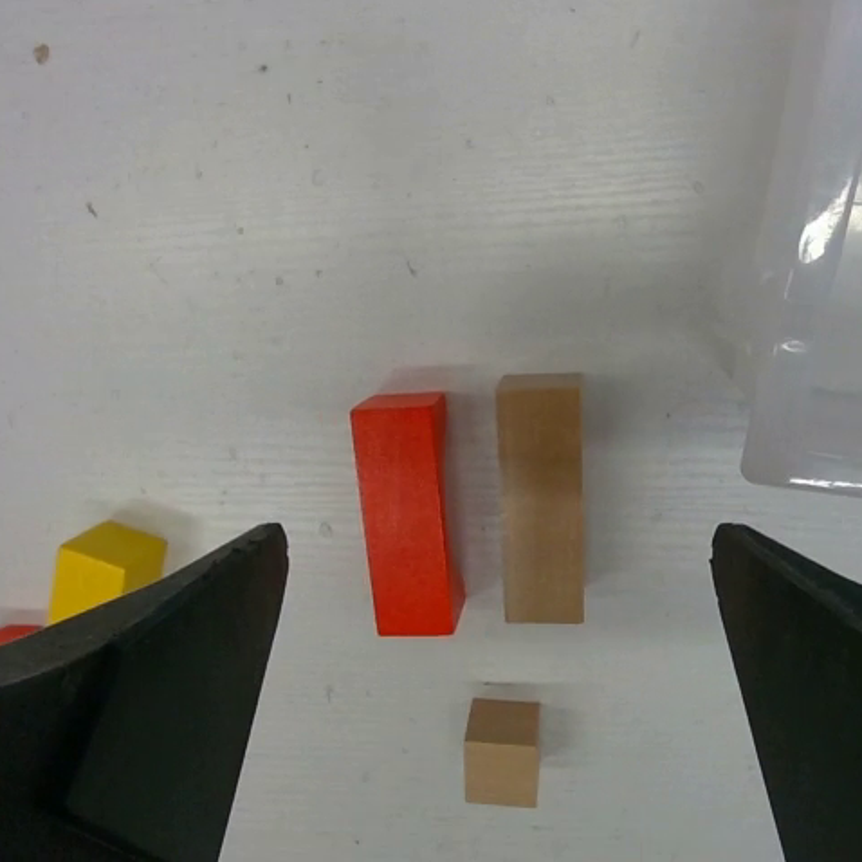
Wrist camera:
the plain brown bar how wide
=> 2.4 cm
How much distance separates the camera from the brown cube?
=> 23.5 cm
How far does the plain brown bar extend at its longest?
=> 7.6 cm
How far is the red block from me, looking through this camera?
=> 21.4 cm
